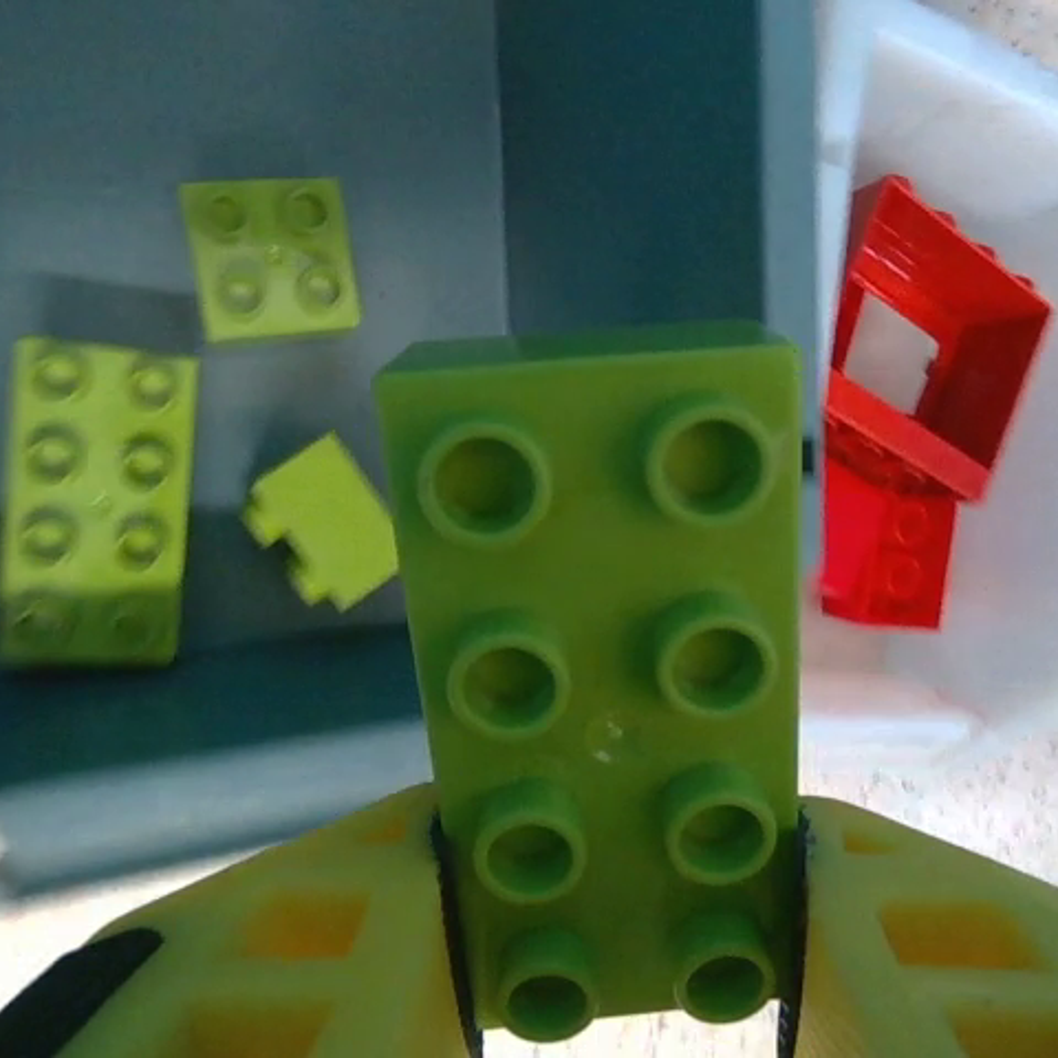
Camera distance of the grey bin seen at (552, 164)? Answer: Approximately 19.0 cm.
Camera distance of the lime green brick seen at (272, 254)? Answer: Approximately 17.9 cm.
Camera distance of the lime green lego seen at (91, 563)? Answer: Approximately 17.0 cm.
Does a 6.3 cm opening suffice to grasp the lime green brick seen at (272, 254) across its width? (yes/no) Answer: yes
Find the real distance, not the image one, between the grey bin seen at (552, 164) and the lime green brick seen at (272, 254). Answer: Roughly 6.4 cm.
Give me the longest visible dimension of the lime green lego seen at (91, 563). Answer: 6.4 cm, roughly.
